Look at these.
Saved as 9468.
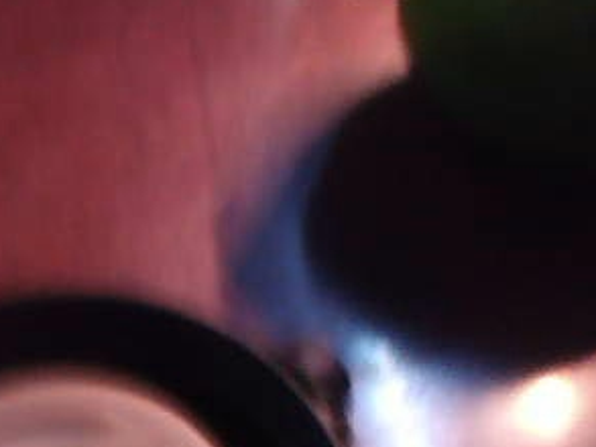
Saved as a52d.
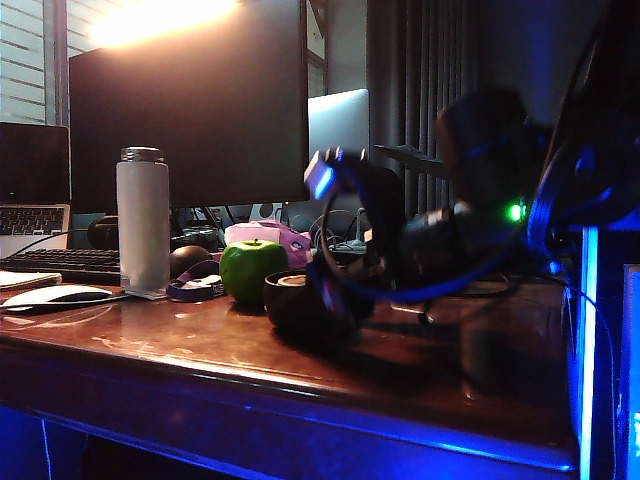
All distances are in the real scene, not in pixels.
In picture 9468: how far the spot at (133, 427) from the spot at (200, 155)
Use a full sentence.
The segment joining the spot at (133, 427) and the spot at (200, 155) has a length of 101 mm.
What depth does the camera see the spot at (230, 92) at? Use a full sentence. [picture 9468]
Seen from the camera, the spot at (230, 92) lies at a depth of 206 mm.
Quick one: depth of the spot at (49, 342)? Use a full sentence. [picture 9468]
The z-distance from the camera to the spot at (49, 342) is 100 mm.
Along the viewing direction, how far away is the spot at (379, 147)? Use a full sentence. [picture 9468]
Seen from the camera, the spot at (379, 147) lies at a depth of 202 mm.
